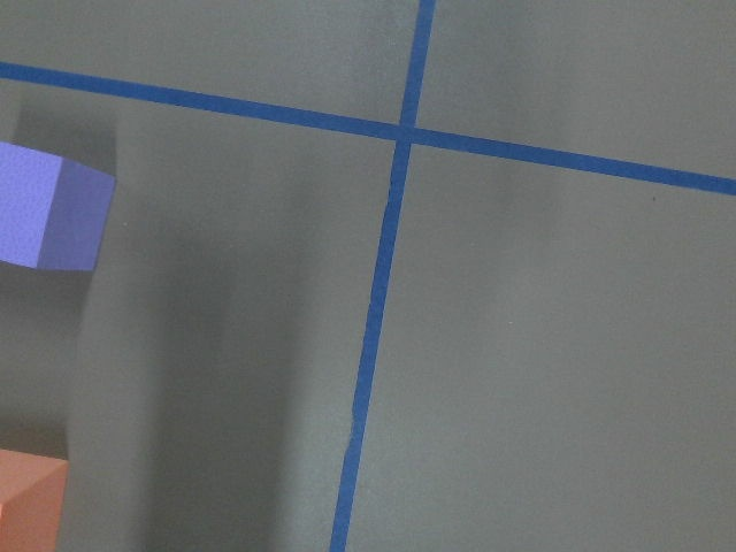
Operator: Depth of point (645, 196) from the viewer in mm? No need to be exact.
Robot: 339 mm.
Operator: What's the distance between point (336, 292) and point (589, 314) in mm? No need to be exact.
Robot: 162 mm.
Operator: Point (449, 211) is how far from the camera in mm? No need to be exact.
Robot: 338 mm.
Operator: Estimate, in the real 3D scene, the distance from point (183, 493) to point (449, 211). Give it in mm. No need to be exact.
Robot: 247 mm.
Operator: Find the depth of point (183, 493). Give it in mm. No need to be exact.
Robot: 337 mm.
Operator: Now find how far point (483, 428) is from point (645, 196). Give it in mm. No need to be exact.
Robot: 181 mm.
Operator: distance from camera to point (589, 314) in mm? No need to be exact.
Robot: 339 mm.
